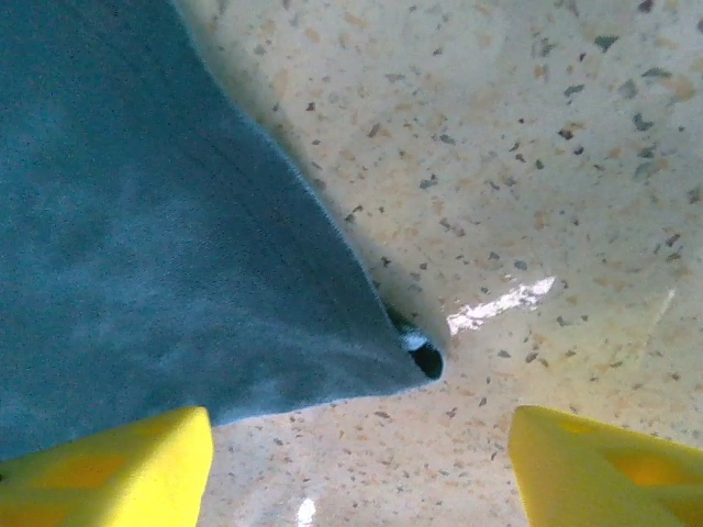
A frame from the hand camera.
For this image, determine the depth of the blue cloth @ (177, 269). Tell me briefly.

The blue cloth sits 116 mm from the camera.

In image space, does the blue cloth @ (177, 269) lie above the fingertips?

Yes.

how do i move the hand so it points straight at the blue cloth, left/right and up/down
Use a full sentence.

The end effector points straight at the blue cloth after shifting 49 mm to the left and 20 mm up.

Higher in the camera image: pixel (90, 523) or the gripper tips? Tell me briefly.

In the camera image, the gripper tips appear higher than pixel (90, 523).

